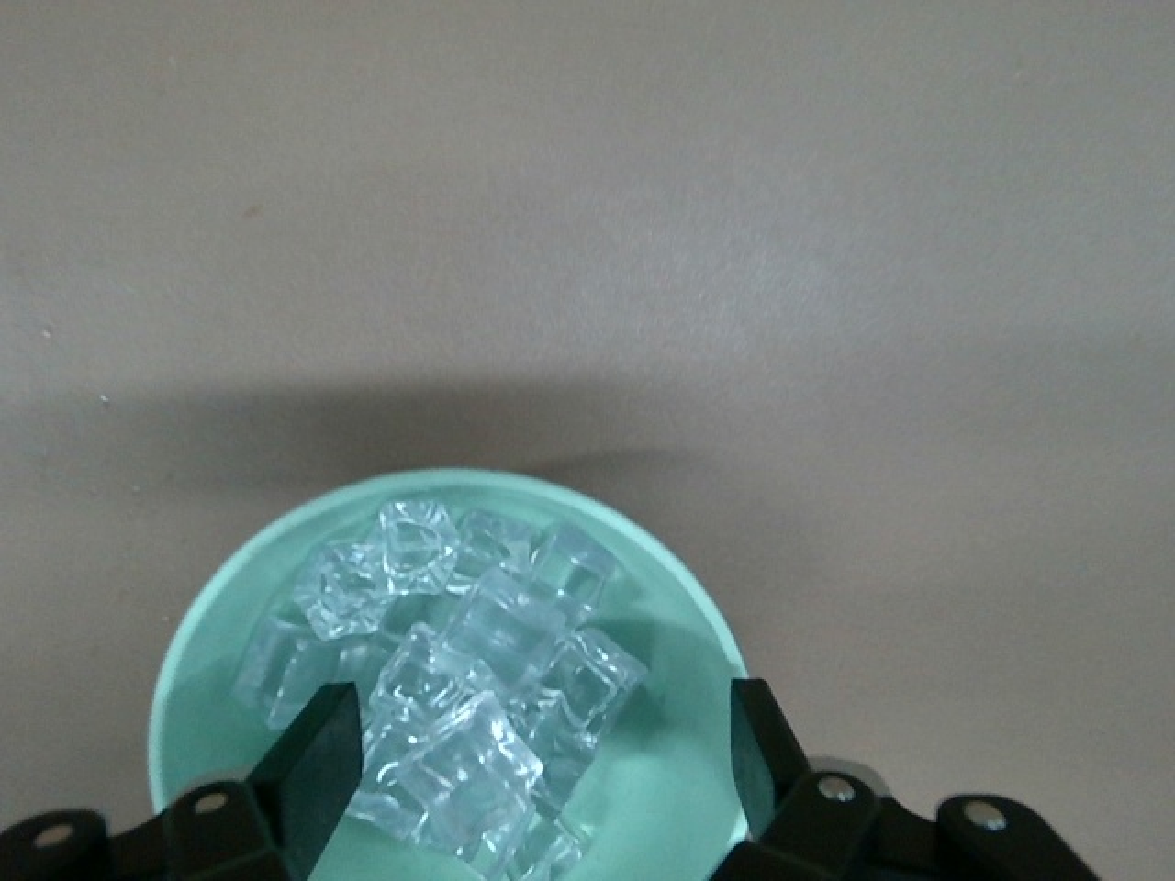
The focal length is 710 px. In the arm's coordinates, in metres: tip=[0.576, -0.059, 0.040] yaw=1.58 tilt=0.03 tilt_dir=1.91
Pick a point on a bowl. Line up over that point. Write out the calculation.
Bowl: pixel (654, 799)
Where the gripper would land: (546, 666)
Gap right in the image ≈ 0.027 m
Gap up in the image ≈ -0.035 m
Image right, in the arm's axes = (cos(yaw), sin(yaw)) = (cos(1.58), sin(1.58)) = (-0.009, 1.000)
Image up, in the arm's axes = (-sin(yaw), cos(yaw)) = (-1.000, -0.009)
Move = gap right × image right + gap up × image up = 0.027 × (-0.009, 1.000) + (-0.035) × (-1.000, -0.009) = (0.035, 0.027) m
Target = tip + move = (0.576, -0.059) + (0.035, 0.027) = (0.611, -0.032) m
Length of the move = √(0.035² + 0.027²) = 0.044 m
Already lined up (within 0.02 m)? 0.044 ≥ 0.02, so no
